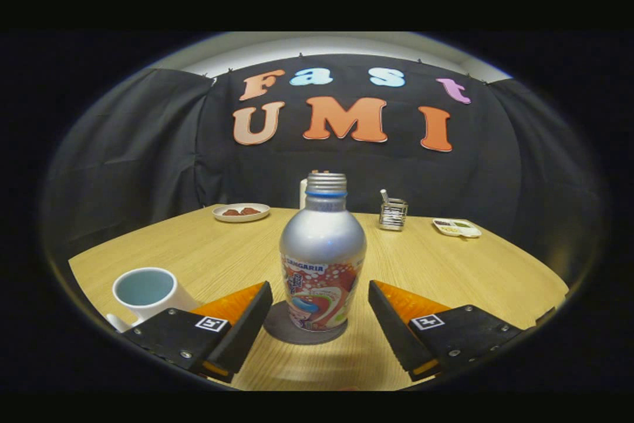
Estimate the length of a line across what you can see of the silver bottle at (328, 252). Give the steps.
Real size ≈ 5.4 cm
Endpoints: (279, 246), (364, 258)
Size in the image = √((364 - 279)² + (258 - 246)²) = 86 px
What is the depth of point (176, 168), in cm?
87.3
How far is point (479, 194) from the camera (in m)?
0.657
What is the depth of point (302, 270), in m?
0.119
